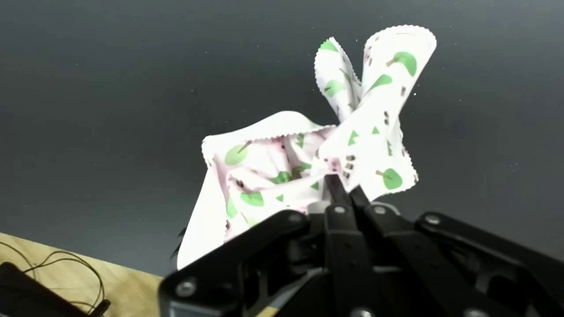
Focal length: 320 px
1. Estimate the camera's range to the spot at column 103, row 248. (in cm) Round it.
It's about 56 cm away.
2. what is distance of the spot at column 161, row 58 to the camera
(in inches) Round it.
About 16 in from the camera.
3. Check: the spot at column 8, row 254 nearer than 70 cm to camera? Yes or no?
no
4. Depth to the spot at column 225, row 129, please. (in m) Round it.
It's 0.43 m away.
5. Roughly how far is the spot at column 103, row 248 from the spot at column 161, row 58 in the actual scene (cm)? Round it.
Roughly 36 cm in a straight line.
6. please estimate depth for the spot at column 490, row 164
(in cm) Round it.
That's 40 cm.
